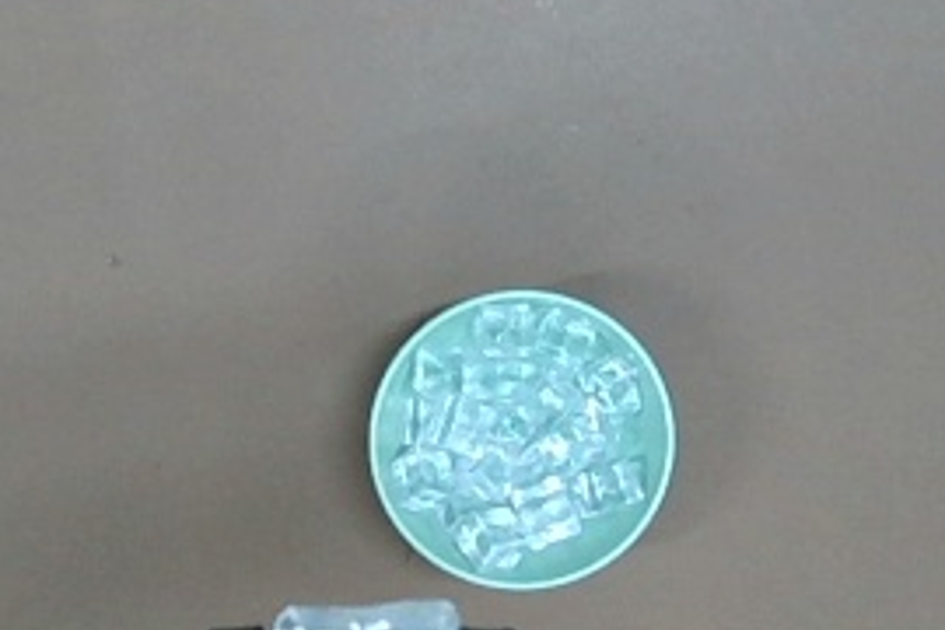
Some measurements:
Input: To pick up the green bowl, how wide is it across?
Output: approx. 13.5 cm
